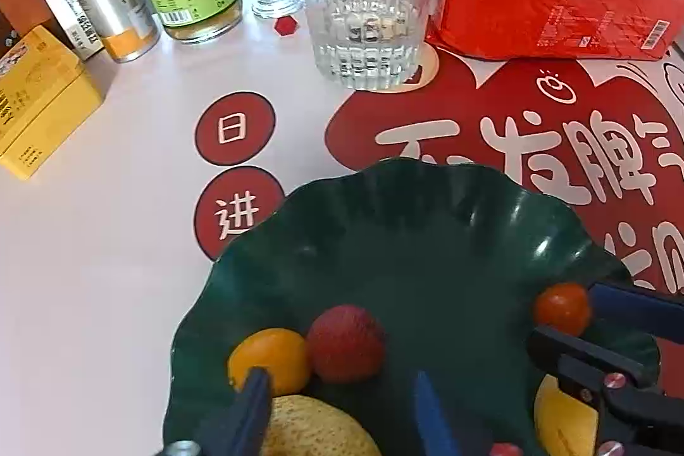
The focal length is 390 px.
- What does the small red fruit at pixel 343,338 measure across in mm? No need to be exact. Tell me briefly.
- Roughly 33mm.
- Could you estimate how far the small red fruit at pixel 343,338 is from the camera in mm? No need to be exact. Tell me briefly.
- The camera is 158mm from the small red fruit at pixel 343,338.
- How far from the small red fruit at pixel 343,338 is the dark green plate at pixel 448,252 in mm? No need to be exact. Tell me briefly.
- Roughly 71mm.
